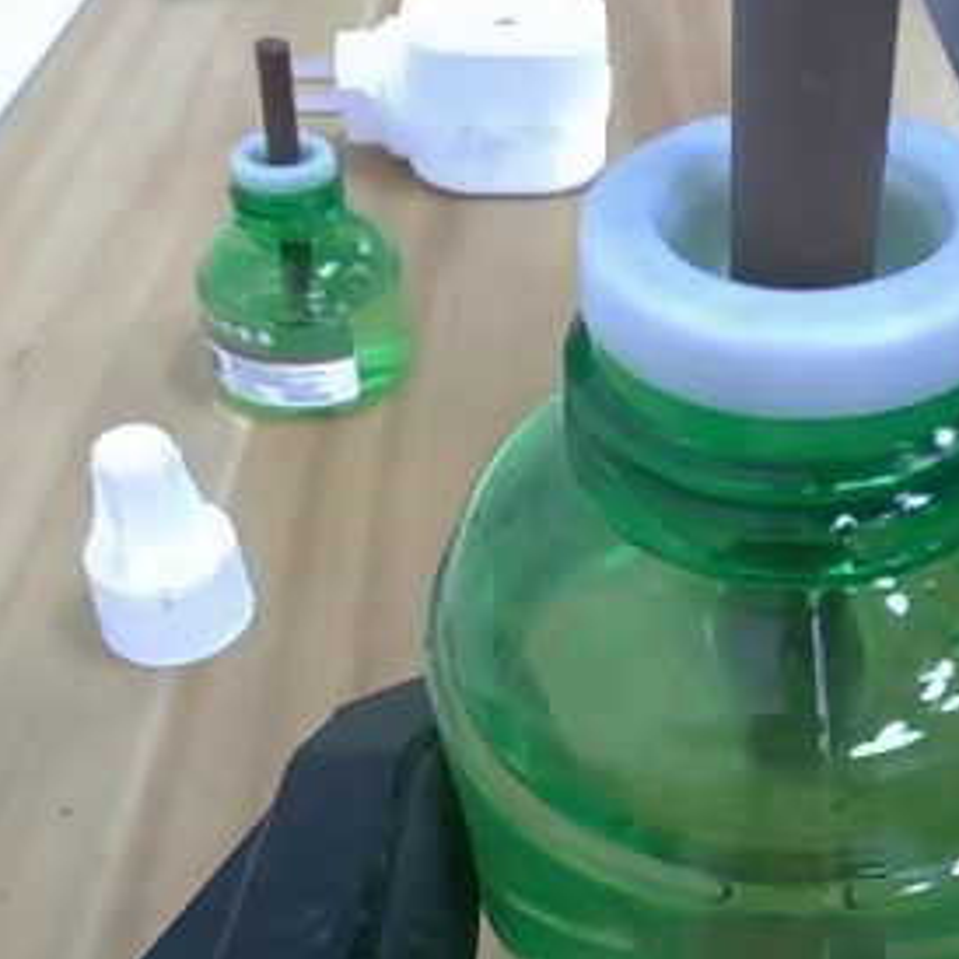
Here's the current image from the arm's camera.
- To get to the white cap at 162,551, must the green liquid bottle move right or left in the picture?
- Left
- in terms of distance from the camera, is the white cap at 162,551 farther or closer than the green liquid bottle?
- Farther
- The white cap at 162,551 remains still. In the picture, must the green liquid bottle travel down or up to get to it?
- Up
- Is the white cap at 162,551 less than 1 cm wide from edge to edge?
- No
